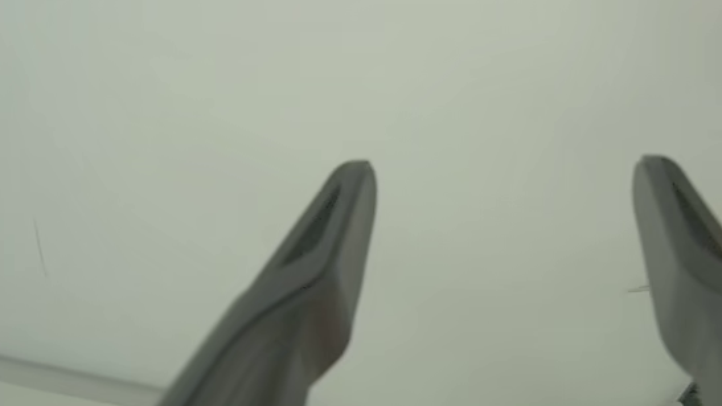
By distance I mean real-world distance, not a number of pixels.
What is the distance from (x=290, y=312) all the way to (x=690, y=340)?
0.169 ft

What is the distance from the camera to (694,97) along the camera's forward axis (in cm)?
55.5

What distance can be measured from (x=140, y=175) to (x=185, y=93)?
11.3 cm

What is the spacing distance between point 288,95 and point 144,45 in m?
0.129

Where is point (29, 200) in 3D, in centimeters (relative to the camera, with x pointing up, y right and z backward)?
(0.5, -33.4, -72.7)

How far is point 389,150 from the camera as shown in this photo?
0.630 metres

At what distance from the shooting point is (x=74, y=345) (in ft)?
2.843

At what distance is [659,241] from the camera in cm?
9.0

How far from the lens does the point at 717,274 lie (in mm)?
79

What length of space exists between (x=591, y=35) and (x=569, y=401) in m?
0.508

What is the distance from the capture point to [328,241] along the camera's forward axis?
92 millimetres

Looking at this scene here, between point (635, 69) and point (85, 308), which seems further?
point (85, 308)

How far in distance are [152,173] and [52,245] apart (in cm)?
16.5

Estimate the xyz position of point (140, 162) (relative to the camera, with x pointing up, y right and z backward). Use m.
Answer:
(0.042, -0.211, -0.678)

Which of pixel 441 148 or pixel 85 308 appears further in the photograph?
pixel 85 308

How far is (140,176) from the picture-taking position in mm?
689

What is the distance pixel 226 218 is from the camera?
2.332 feet

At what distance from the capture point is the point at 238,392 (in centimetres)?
7.3

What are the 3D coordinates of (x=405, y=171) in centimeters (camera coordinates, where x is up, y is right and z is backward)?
(3.2, 4.6, -64.6)

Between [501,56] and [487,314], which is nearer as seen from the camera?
[501,56]

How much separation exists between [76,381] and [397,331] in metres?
0.414
